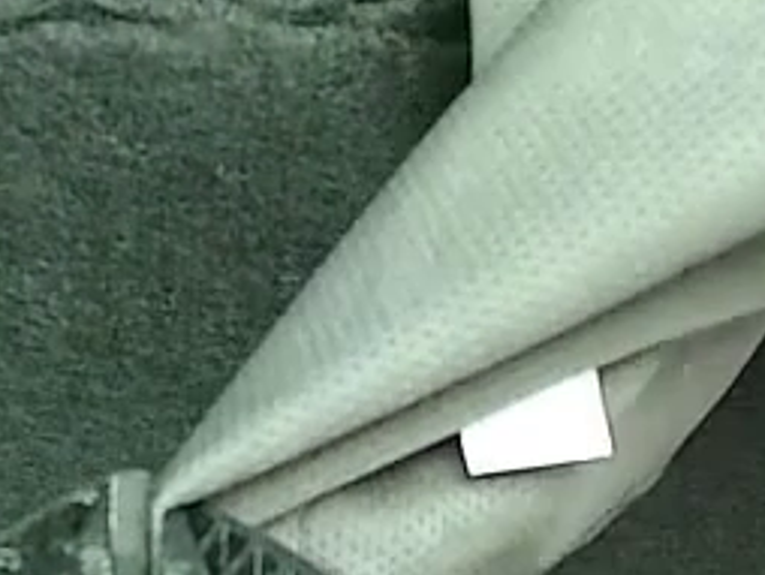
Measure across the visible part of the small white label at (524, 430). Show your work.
True span: about 1.7 cm
Opposite edges: (459, 445), (606, 413)
Apparent span = sqrt((606 - 459)^2 + (445 - 413)^2) = 150 px
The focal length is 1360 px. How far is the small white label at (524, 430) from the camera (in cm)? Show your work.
Distance = focal length * true span / apparent span = 1360 * 1.7 / 150 = 15.4 cm
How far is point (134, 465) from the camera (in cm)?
20.3
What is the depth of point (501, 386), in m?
0.15
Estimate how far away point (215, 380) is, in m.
0.20
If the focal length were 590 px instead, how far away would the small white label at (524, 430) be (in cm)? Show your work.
Distance = focal length * true span / apparent span = 590 * 1.7 / 150 = 6.7 cm
